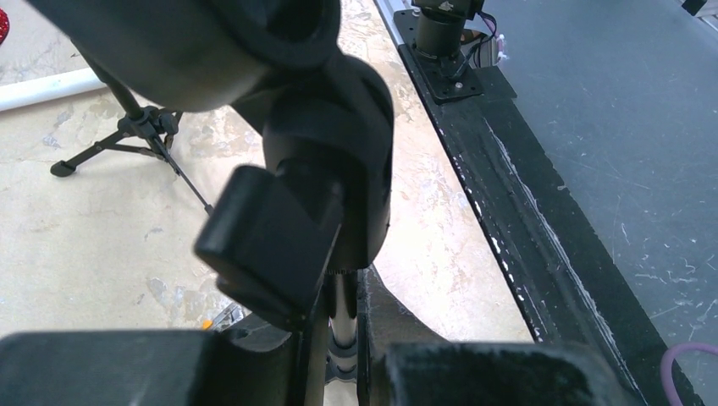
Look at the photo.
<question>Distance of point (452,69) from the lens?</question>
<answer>Approx. 0.494 m</answer>
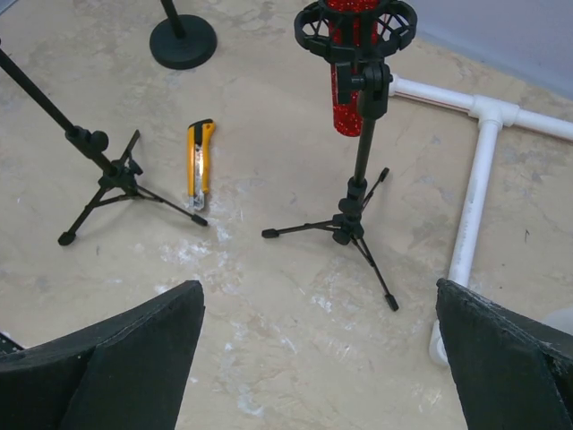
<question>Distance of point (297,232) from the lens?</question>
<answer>Approx. 0.531 m</answer>
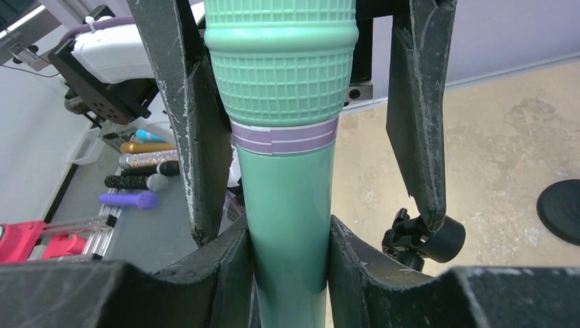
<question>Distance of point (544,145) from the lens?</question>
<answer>Approx. 0.528 m</answer>
